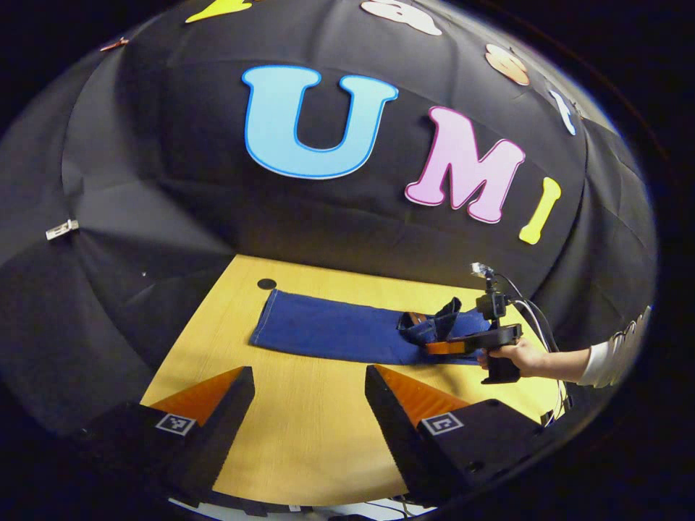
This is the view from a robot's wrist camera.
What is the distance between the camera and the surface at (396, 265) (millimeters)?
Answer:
722 millimeters
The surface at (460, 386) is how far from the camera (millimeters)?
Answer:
416 millimeters
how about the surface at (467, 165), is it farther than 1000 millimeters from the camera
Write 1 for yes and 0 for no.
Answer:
0
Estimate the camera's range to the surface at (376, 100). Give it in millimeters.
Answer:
393 millimeters
